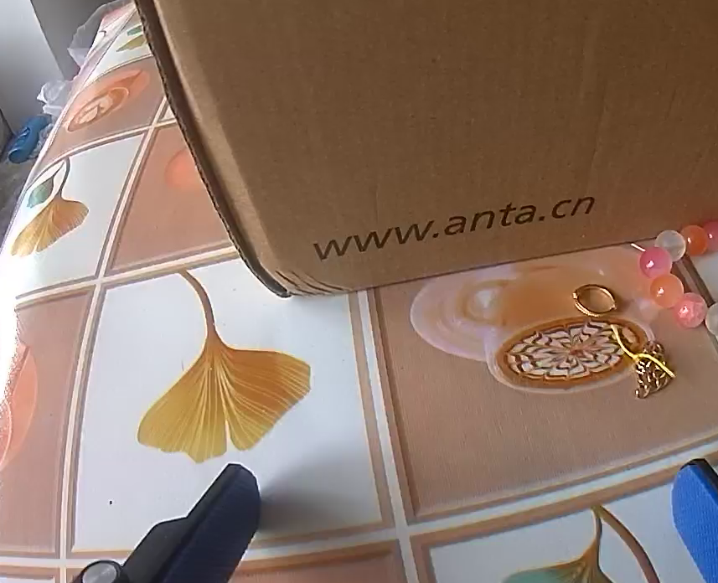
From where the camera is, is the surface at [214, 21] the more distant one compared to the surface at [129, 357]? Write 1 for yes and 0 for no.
0
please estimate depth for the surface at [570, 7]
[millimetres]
around 82 mm
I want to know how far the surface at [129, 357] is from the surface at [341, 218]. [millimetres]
around 83 mm
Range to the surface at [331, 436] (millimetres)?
around 126 mm
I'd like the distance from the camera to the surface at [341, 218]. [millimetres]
around 127 mm
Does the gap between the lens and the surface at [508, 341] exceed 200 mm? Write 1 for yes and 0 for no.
0
